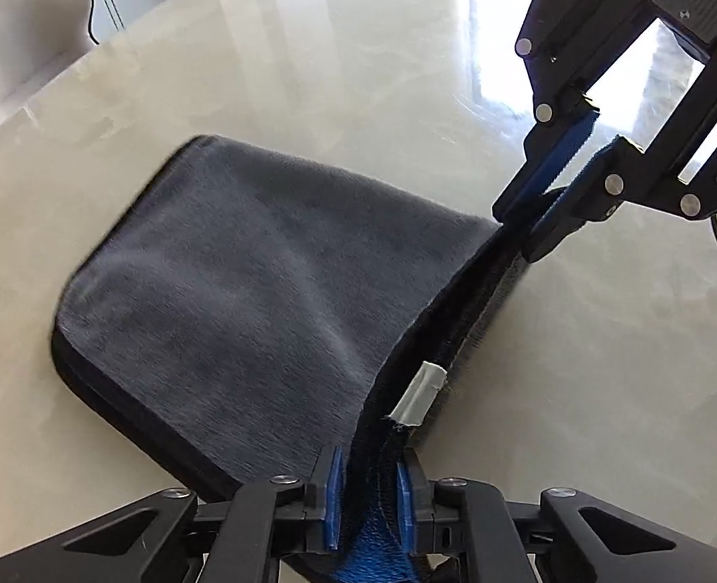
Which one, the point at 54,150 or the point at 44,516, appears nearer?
the point at 44,516

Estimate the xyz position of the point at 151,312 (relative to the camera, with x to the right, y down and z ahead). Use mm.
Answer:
(-122, 10, 272)

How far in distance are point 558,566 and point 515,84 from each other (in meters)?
0.401

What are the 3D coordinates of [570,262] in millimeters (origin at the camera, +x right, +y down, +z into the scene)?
(123, -19, 268)

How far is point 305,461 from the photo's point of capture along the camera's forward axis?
21.0 cm

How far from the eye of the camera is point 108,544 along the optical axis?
0.234 feet

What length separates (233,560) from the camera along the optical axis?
2.63 inches

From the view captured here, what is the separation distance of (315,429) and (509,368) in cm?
9.9

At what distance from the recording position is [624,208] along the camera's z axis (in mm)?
289

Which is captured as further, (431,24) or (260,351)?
(431,24)

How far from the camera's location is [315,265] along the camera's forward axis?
27.2 centimetres

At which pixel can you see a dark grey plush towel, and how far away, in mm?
(258, 286), 269 mm

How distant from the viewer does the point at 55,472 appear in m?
0.231

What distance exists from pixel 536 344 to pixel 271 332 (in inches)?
5.40

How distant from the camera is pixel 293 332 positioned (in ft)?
0.820

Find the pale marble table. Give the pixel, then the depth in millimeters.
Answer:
(31,425), 252 millimeters

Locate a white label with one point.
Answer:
(419, 392)

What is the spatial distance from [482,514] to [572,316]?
0.189m

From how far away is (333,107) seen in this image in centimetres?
39.7
